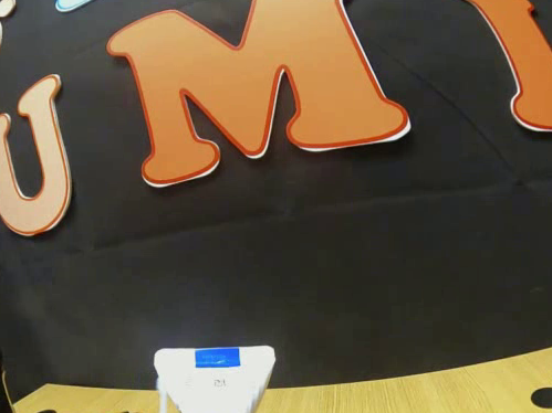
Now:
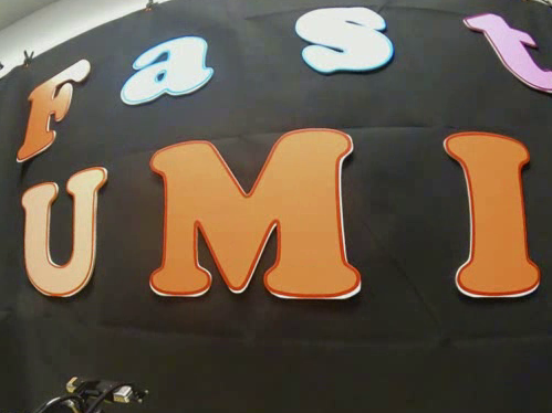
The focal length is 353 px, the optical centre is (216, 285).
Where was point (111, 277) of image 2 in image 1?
[94, 188]
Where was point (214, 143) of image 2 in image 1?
[178, 9]
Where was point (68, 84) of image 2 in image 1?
out of view
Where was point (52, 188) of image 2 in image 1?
[3, 118]
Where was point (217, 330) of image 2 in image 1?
[242, 212]
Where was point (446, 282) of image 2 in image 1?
[503, 114]
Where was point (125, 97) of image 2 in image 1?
[61, 7]
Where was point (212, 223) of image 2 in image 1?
[202, 86]
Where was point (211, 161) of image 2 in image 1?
[182, 25]
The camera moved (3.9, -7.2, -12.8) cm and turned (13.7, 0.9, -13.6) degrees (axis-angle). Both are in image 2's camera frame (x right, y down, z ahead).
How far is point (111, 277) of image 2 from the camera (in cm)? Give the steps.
Same point in image 1: (94, 188)
Lens distortion: too large to triangulate
Estimated depth: about 68.0 cm
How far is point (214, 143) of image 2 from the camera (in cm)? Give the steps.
Same point in image 1: (178, 9)
Lens distortion: too large to triangulate
Estimated depth: about 58.4 cm
